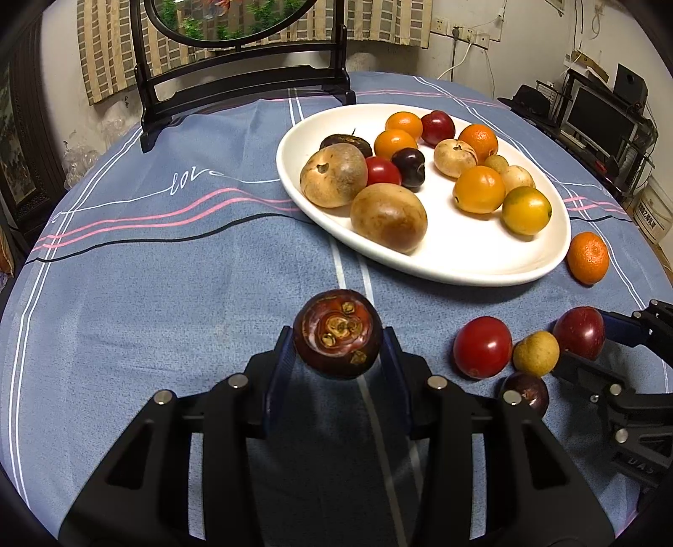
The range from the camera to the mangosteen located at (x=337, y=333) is 10.6 centimetres.
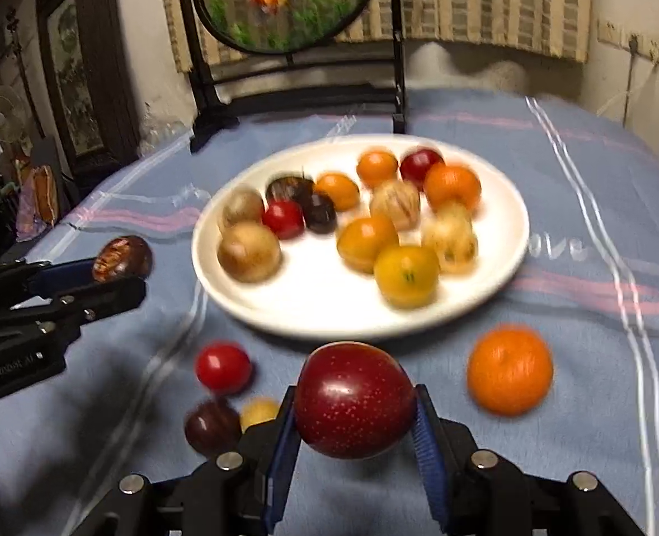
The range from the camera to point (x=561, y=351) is 16.3 centimetres.
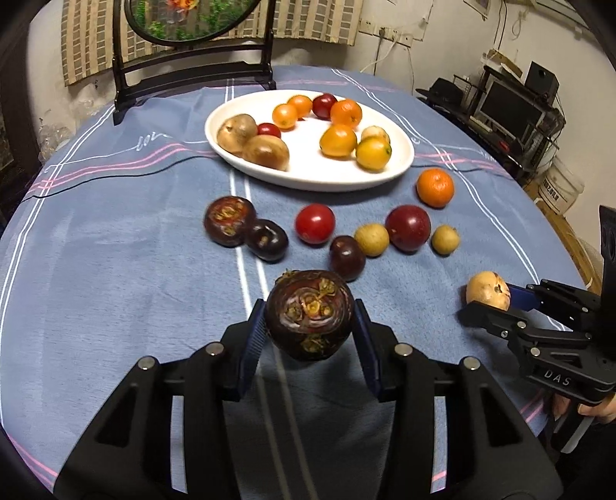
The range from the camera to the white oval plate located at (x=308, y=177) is 18.3 centimetres.
